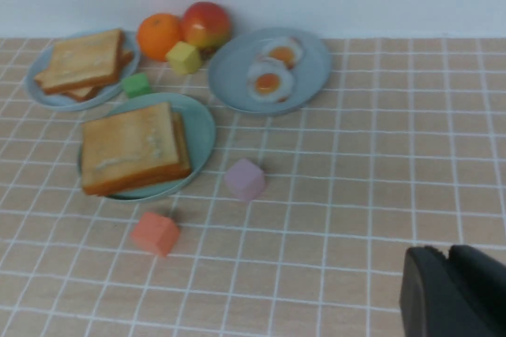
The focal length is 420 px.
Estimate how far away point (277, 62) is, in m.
0.63
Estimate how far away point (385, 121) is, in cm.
56.8
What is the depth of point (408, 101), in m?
0.58
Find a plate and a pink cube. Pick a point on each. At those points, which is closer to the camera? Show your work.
Plate: at (233, 59), depth ≈ 67.4 cm
Pink cube: at (245, 176), depth ≈ 50.1 cm
Depths: 50.1 < 67.4
Closer: pink cube
